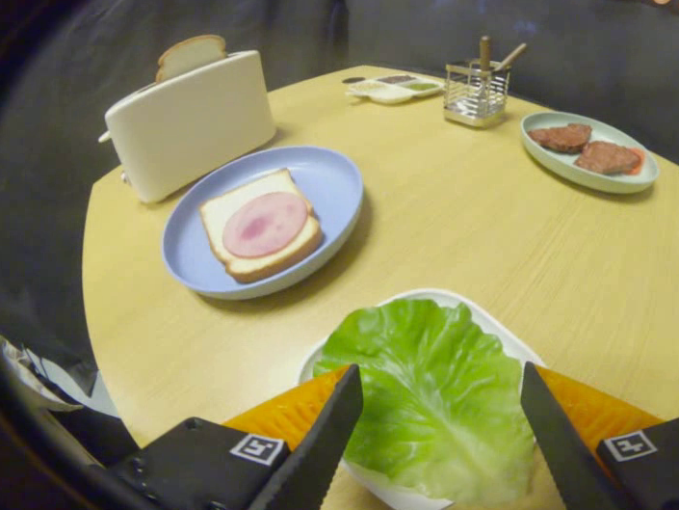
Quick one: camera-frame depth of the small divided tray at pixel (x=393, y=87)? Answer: 52.4 centimetres
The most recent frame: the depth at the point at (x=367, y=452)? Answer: 14.1 centimetres
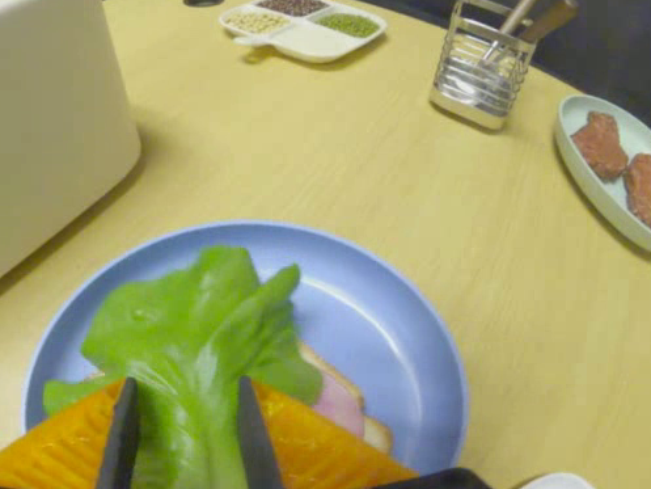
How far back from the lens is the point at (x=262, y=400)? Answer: 13.1 centimetres
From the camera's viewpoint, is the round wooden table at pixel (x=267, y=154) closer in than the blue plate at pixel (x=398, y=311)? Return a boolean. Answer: false
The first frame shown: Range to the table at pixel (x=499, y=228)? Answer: 26.7 centimetres
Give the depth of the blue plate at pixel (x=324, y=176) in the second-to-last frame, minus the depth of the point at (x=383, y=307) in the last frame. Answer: 11.4 centimetres
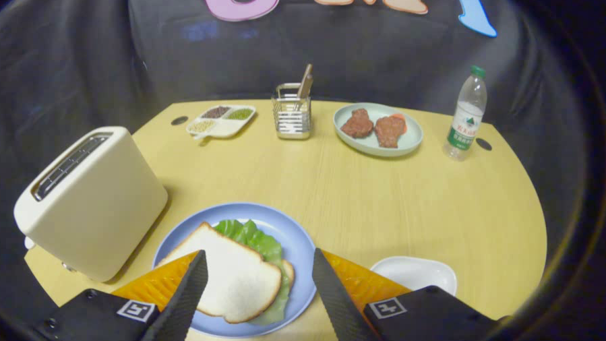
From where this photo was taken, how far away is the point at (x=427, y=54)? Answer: 49.8 centimetres
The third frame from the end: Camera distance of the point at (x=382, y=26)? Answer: 67.6 centimetres
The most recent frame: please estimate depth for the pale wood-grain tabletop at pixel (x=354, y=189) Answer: 36.6 centimetres
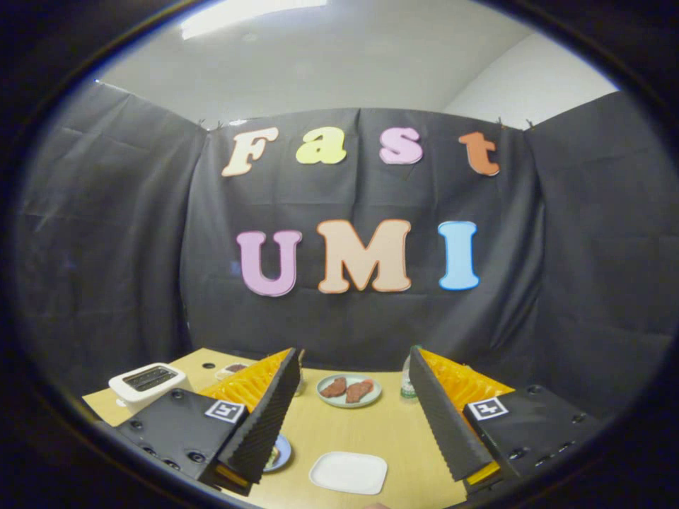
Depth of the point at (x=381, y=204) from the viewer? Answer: 85.8 centimetres
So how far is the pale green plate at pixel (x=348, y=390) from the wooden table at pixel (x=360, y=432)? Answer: 19.2 centimetres
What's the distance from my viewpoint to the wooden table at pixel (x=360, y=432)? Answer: 41.0 centimetres
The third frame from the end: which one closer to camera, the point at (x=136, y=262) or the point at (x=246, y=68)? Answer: the point at (x=136, y=262)
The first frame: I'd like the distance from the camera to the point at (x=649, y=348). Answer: 14.6 centimetres
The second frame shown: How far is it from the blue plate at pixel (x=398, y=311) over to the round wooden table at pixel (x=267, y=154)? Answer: 16.5 centimetres
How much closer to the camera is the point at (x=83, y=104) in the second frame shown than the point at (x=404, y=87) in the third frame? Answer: 43.5 centimetres
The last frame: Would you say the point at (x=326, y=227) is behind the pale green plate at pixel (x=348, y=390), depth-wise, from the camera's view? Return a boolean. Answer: true
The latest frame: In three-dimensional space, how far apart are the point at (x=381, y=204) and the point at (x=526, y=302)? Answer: 77.2 centimetres
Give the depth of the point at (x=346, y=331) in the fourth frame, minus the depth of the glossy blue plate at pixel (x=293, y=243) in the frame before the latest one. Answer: 59.9 centimetres
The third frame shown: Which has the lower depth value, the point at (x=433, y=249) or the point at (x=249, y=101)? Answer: the point at (x=433, y=249)
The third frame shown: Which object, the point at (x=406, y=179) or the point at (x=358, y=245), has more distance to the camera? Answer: the point at (x=406, y=179)
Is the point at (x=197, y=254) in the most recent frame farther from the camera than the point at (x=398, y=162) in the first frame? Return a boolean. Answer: true
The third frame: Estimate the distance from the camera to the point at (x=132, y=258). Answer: 23.6 centimetres
